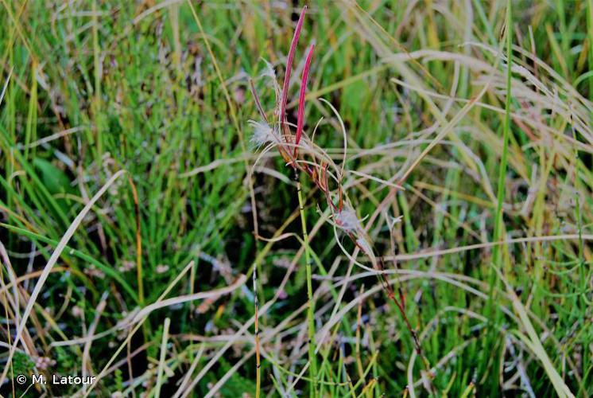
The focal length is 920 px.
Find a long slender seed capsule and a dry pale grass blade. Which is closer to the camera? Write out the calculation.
Long slender seed capsule: pixel (289, 68), depth ≈ 41.2 cm
Dry pale grass blade: pixel (188, 298), depth ≈ 50.3 cm
Comparison: 41.2 < 50.3
Closer to the camera: long slender seed capsule
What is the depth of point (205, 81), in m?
0.63
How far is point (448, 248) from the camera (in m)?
0.63
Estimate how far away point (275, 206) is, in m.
0.67
